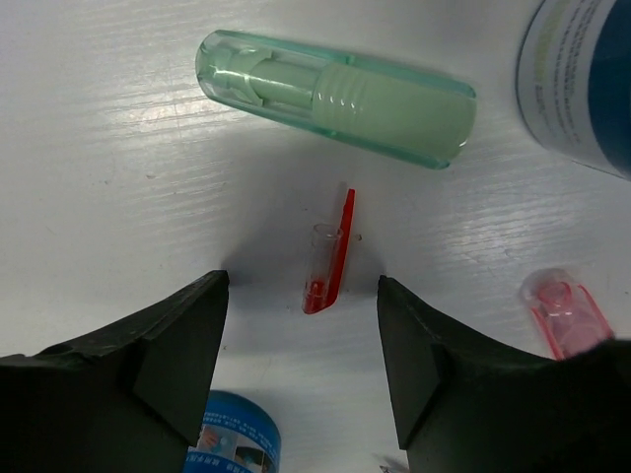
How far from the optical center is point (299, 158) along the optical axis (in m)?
0.134

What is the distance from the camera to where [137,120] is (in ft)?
0.425

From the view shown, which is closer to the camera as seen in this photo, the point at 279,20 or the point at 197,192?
the point at 279,20

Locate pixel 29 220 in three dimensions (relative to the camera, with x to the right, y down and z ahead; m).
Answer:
(-0.108, -0.007, 0.145)

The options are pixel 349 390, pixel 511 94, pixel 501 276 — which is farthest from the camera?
pixel 349 390

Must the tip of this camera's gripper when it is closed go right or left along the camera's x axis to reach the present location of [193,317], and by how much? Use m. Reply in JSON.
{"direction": "left", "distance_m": 0.029}

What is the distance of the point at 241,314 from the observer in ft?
0.521

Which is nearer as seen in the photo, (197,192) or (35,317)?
(197,192)

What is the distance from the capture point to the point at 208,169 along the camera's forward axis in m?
0.136

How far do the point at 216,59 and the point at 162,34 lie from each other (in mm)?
22

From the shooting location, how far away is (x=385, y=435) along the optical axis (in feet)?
0.604

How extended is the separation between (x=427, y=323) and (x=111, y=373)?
6.9 cm

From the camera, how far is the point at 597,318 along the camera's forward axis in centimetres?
14.7

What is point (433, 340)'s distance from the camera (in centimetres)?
8.3

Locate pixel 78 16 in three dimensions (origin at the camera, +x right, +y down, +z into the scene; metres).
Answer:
(-0.073, -0.069, 0.118)

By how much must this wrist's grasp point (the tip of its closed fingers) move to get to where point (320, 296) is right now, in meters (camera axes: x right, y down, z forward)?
(0.008, 0.005, 0.002)

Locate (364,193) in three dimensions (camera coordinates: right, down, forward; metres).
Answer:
(0.017, -0.016, 0.138)

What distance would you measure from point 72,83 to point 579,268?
19.3 cm

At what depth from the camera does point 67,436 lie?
0.059m

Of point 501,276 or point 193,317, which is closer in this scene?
point 193,317

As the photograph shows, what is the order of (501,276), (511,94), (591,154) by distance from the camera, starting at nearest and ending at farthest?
(591,154)
(511,94)
(501,276)

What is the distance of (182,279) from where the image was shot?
0.153 metres

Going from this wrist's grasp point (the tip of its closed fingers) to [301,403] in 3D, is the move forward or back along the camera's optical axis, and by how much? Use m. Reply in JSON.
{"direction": "forward", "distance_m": 0.028}

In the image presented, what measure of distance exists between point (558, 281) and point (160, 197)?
0.153 meters

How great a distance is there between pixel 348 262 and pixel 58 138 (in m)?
0.112

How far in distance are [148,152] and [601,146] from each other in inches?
5.27

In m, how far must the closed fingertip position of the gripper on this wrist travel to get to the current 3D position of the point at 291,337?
0.028
